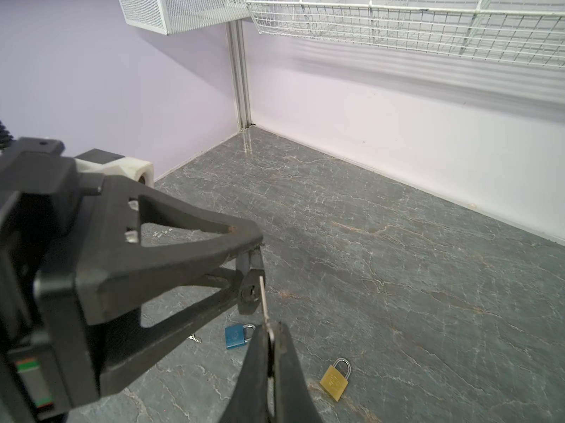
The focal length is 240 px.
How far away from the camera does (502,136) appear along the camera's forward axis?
1.425 feet

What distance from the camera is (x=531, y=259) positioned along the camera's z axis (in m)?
0.412

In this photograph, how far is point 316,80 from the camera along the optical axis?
0.584 meters

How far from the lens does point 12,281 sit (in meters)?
0.062

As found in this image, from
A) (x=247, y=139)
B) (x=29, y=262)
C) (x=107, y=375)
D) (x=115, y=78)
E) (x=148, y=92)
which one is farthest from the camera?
(x=247, y=139)

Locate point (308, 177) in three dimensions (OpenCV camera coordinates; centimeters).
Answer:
(6.1, -7.7, 56.8)

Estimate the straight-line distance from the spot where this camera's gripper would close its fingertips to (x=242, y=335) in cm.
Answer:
25.4

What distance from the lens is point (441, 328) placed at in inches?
13.33

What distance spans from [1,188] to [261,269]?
9.8cm

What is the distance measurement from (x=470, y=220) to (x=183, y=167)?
63.9 centimetres

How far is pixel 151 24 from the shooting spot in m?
0.384

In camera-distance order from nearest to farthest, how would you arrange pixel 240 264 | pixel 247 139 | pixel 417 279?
pixel 240 264 < pixel 417 279 < pixel 247 139

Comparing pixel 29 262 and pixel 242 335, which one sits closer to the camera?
pixel 29 262

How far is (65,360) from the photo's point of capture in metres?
0.078

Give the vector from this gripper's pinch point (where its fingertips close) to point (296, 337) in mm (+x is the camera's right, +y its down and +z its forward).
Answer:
(25, 112, 232)

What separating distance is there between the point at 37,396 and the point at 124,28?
58.9cm

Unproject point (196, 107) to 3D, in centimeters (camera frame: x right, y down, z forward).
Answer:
(-24.0, -27.0, 63.6)

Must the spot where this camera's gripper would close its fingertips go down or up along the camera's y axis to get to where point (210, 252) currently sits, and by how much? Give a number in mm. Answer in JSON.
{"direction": "up", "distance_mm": 31}

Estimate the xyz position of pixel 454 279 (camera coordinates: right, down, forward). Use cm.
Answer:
(26.4, 9.8, 38.7)

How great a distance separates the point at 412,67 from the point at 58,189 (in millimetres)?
563

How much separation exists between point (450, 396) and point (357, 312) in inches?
4.81

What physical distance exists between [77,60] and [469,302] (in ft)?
2.463

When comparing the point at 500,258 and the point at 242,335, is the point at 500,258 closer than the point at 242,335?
No

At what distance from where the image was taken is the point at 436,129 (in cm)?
48.8

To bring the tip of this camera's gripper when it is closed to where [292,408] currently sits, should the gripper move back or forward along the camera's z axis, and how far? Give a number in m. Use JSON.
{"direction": "back", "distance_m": 0.041}

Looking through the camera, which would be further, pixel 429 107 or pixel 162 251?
pixel 429 107

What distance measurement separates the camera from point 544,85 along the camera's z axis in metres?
0.377
